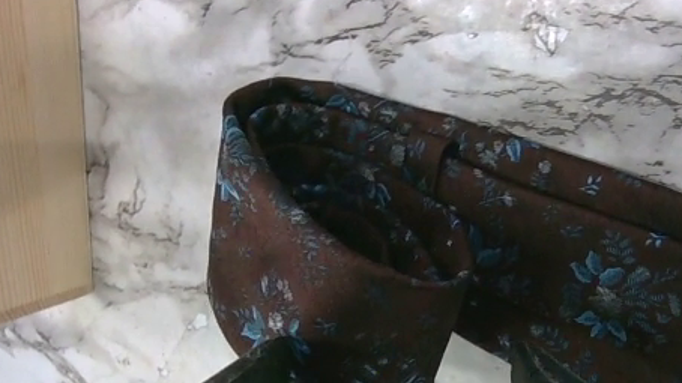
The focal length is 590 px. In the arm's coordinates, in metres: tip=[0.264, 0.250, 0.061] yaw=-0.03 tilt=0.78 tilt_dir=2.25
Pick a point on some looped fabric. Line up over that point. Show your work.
Looped fabric: at (383, 226)
Where the gripper would land: (397, 356)
Error right in the picture ≈ -0.023 m
Error up in the picture ≈ 0.025 m
Picture right, in the arm's axes = (cos(yaw), sin(yaw)) = (cos(-0.03), sin(-0.03)) = (1.000, -0.030)
Picture up, in the arm's axes = (-sin(yaw), cos(yaw)) = (0.030, 1.000)
Move = error right × picture right + error up × picture up = -0.023 × (1.000, -0.030) + 0.025 × (0.030, 1.000) = (-0.022, 0.026) m
Target = tip + move = (0.264, 0.250) + (-0.022, 0.026) = (0.242, 0.276) m
Distance to move = √((-0.022)² + 0.026²) = 0.034 m
Lined up before the move (within 0.02 m)? 0.034 ≥ 0.02, so no
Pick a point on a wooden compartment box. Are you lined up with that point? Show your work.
Wooden compartment box: at (14, 251)
Where the gripper would land: (397, 356)
Error right in the picture ≈ -0.227 m
Error up in the picture ≈ -0.004 m
Picture right, in the arm's axes = (cos(yaw), sin(yaw)) = (cos(-0.03), sin(-0.03)) = (1.000, -0.030)
Picture up, in the arm's axes = (-sin(yaw), cos(yaw)) = (0.030, 1.000)
Move = error right × picture right + error up × picture up = -0.227 × (1.000, -0.030) + (-0.004) × (0.030, 1.000) = (-0.227, 0.003) m
Target = tip + move = (0.264, 0.250) + (-0.227, 0.003) = (0.037, 0.253) m
Distance to move = √((-0.227)² + 0.003²) = 0.227 m
Lined up (within 0.02 m)? 0.227 ≥ 0.02, so no
